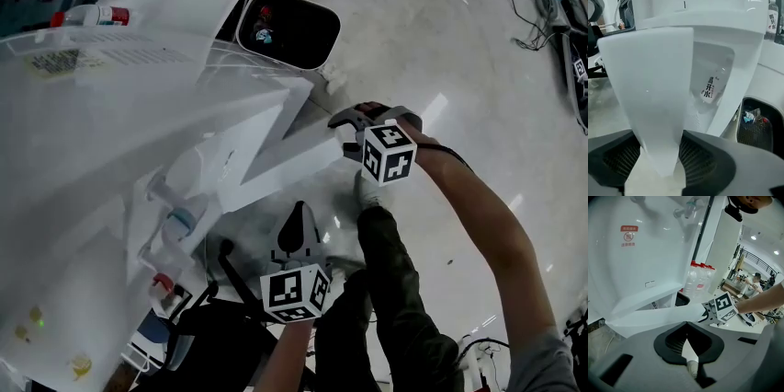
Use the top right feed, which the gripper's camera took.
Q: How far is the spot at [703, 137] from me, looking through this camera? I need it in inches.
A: Roughly 3.2 in from the viewpoint.
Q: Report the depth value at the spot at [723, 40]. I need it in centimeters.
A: 14.3 cm.
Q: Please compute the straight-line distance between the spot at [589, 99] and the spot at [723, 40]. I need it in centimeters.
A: Roughly 84.4 cm.
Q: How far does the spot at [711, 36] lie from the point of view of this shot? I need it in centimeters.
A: About 14.9 cm.
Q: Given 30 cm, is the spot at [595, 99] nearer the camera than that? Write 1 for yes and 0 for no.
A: 0
